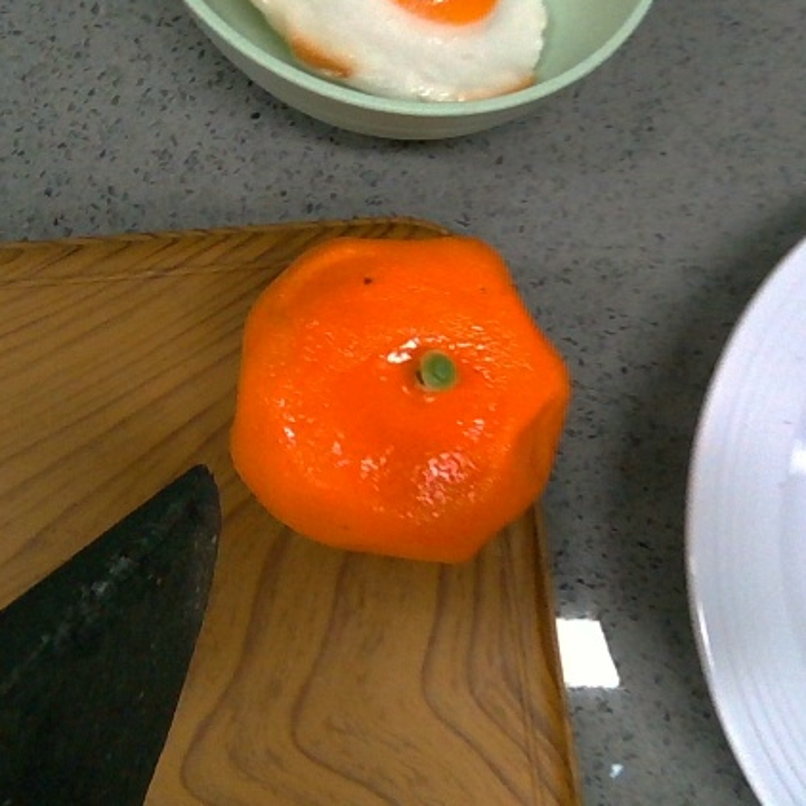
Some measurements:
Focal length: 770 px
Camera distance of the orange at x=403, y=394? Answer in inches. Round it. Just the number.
6
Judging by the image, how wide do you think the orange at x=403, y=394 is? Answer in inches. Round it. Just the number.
3
